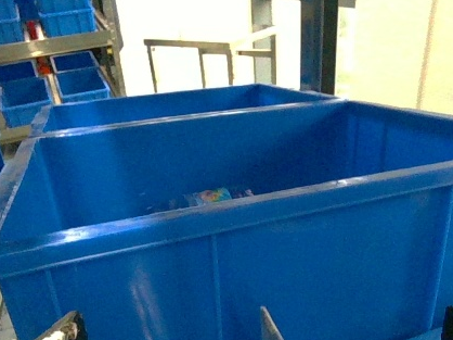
is the blue bin at (x=426, y=200) more right than the gripper fingers
[a] No [b] Yes
[b]
How far does the blue bin at (x=426, y=200) lie from the point of view of this shot?
[a] 3.2 cm [b] 32.6 cm [c] 7.0 cm [d] 15.1 cm
[b]
